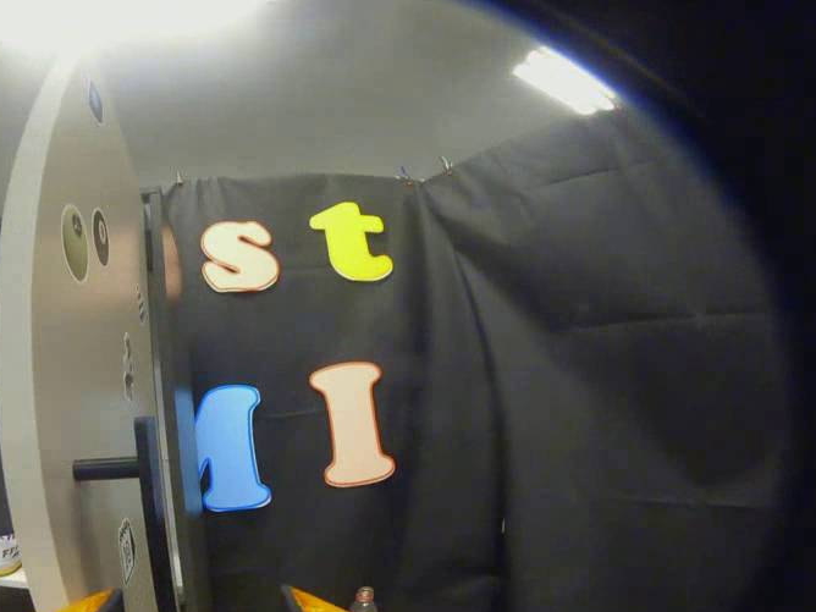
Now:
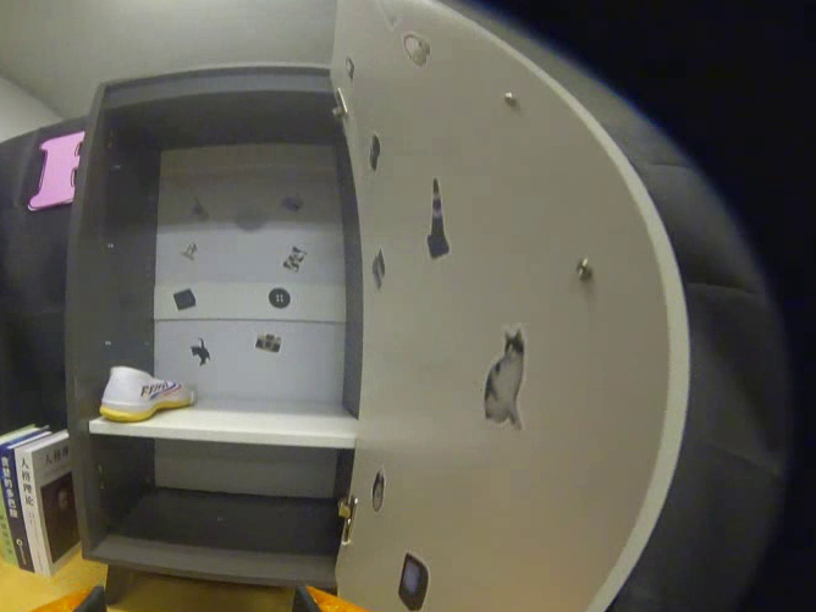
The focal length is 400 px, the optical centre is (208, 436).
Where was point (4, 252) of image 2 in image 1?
out of view
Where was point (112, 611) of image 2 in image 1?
out of view
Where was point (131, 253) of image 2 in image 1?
out of view
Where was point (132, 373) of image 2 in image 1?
out of view
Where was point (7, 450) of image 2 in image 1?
out of view
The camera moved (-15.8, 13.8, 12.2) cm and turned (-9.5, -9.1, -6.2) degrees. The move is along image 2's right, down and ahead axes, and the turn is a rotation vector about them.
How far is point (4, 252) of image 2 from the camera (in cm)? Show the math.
Same point in image 1: out of view, so can't triangulate
Depth ≈ 77.4 cm
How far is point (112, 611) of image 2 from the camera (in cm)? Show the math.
Same point in image 1: out of view, so can't triangulate
Depth ≈ 50.6 cm
